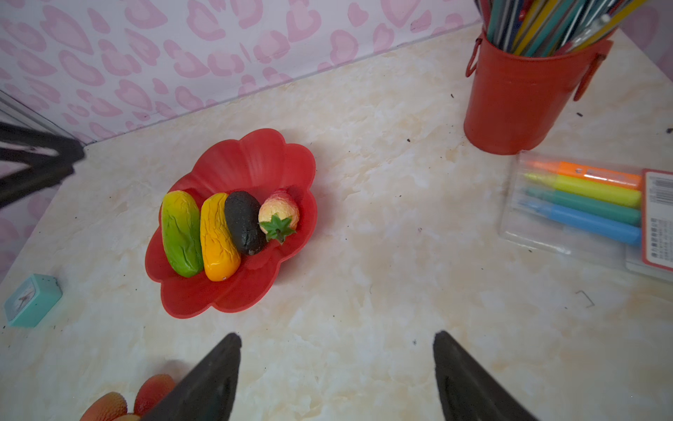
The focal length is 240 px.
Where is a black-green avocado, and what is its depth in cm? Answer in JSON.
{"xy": [242, 205], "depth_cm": 30.6}
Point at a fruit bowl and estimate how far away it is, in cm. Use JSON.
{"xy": [256, 164], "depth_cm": 37.3}
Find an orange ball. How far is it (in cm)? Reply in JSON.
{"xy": [108, 408], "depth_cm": 22.6}
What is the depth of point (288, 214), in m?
0.287
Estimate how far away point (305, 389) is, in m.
0.240
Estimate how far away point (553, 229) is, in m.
0.236
